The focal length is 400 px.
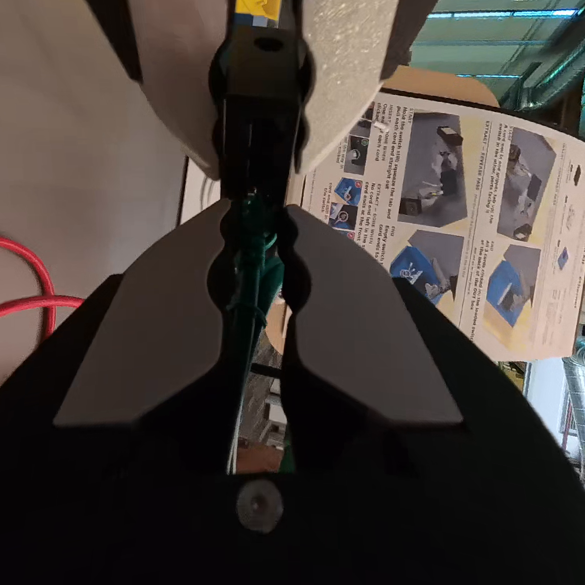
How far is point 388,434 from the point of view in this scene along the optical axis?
0.069 meters

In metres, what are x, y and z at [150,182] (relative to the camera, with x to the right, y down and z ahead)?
(-0.146, -0.114, 0.381)

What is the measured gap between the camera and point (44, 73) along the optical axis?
0.235 m

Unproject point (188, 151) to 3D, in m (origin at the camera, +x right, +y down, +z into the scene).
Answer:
(-0.039, -0.054, 0.139)

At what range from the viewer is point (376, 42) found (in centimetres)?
10.8

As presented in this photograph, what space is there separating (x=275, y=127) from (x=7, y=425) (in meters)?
0.099

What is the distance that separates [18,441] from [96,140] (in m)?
0.302

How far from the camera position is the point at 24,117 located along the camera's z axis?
232mm

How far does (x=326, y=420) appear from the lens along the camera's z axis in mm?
75

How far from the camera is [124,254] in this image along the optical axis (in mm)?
368

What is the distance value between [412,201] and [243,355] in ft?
1.243

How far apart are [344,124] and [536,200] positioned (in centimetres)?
44.7

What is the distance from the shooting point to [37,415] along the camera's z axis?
2.59 inches

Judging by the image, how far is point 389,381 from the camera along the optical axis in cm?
7.5

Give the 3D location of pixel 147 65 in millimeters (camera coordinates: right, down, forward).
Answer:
(-43, -67, 105)

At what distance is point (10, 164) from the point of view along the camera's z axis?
231 millimetres
